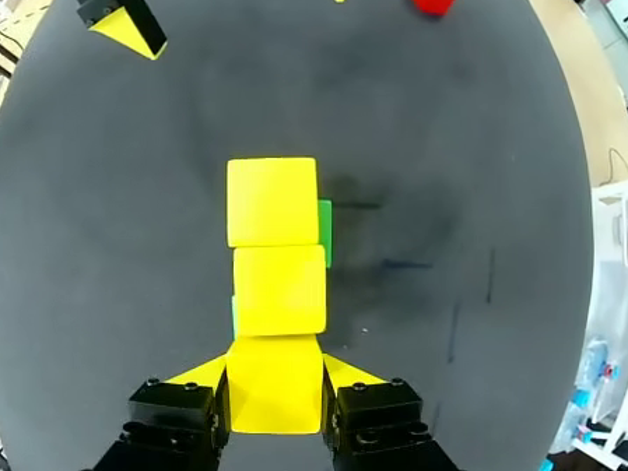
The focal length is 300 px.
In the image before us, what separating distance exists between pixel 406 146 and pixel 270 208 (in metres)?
0.140

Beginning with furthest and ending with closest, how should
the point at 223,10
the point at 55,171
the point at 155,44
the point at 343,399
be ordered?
the point at 223,10
the point at 55,171
the point at 155,44
the point at 343,399

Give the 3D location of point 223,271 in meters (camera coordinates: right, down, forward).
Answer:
(-0.057, 0.023, 0.178)

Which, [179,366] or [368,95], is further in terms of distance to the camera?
[368,95]

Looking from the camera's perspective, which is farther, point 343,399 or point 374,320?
point 374,320

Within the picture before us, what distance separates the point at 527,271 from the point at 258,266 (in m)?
0.228

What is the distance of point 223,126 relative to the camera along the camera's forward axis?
0.185 meters

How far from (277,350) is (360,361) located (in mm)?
111

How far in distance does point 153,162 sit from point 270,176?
129 mm

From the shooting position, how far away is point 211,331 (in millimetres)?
174

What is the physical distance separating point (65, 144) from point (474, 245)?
0.333 metres

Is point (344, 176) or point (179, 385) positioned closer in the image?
point (179, 385)

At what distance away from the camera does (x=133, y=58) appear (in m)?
0.182

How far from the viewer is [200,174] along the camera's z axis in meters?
0.181

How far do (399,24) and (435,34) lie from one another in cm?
3.6

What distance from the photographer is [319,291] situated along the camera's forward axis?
0.314ft

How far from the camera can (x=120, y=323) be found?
168 millimetres

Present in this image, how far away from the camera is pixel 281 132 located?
189mm

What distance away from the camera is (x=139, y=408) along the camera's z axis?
0.054 meters

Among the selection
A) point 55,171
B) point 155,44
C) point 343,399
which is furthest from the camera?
point 55,171

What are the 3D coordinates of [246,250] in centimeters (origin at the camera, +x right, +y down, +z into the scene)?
(-2.2, 0.5, 9.5)

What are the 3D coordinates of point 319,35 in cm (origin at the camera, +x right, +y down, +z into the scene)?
(0.8, -16.1, 19.9)

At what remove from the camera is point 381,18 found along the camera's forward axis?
0.206 m
